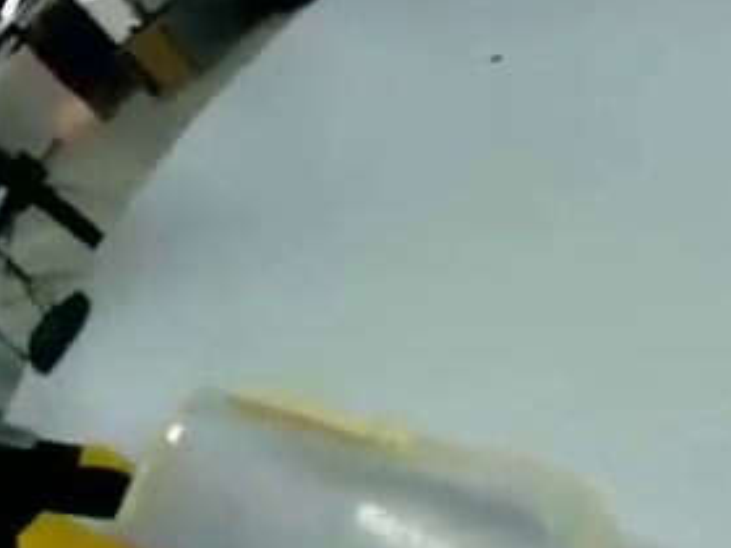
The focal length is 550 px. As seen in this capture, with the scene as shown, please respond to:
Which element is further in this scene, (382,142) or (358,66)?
(358,66)

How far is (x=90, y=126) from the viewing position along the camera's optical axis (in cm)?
540.3

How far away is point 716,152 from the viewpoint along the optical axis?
245 mm

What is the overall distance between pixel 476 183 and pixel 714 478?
0.703 feet

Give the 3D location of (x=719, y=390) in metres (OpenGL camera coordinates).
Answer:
(0.130, -0.037, -0.171)

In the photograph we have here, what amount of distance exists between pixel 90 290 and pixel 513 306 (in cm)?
52.4

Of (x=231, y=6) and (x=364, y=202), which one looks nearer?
(x=364, y=202)

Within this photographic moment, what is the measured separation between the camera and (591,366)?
20.7 cm

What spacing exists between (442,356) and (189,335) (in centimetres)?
21.6

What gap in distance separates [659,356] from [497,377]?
7.0 cm

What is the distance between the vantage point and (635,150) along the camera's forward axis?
0.28 m

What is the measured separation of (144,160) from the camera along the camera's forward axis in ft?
11.92

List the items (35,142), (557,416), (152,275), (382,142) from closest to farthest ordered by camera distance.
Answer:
(557,416) → (382,142) → (152,275) → (35,142)

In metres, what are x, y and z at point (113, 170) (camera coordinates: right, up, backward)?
(-1.909, 0.880, -3.888)

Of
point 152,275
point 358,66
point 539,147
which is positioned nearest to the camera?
point 539,147

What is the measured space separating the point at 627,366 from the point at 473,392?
0.07 meters

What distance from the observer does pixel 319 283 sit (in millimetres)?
338

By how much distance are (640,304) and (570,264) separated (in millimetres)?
42

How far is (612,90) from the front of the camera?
32.0cm

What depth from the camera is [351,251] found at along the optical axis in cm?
34.1

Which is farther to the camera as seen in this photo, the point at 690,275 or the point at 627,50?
the point at 627,50

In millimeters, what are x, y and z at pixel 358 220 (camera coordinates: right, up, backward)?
(-5, 35, -358)

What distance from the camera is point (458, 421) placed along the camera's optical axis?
22.5 centimetres
